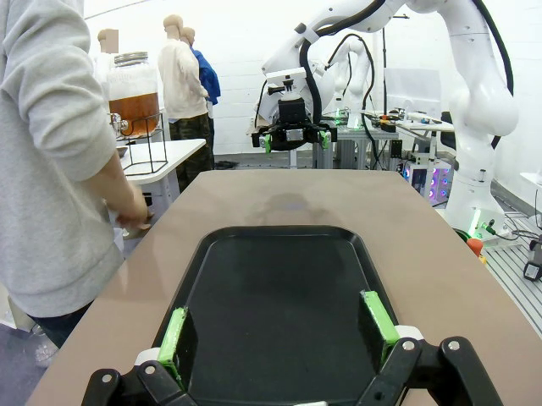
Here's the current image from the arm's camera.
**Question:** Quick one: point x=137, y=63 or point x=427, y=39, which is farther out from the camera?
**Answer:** point x=427, y=39

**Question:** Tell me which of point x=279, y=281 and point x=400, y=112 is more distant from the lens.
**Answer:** point x=400, y=112

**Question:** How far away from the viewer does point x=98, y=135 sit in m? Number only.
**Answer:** 0.341

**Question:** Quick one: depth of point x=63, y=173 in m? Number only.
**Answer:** 0.382

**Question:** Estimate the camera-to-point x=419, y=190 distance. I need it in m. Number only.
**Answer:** 2.517

